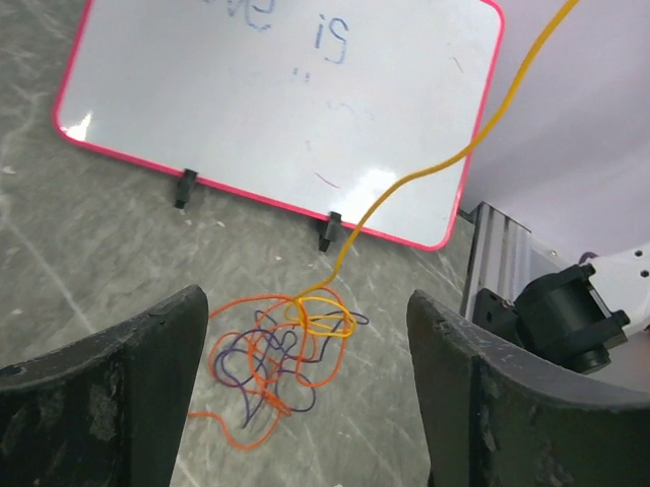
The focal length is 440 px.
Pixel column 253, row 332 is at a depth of 15.1 inches.
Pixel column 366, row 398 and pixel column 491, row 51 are 16.0 inches apart.
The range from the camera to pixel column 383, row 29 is 18.5 inches.
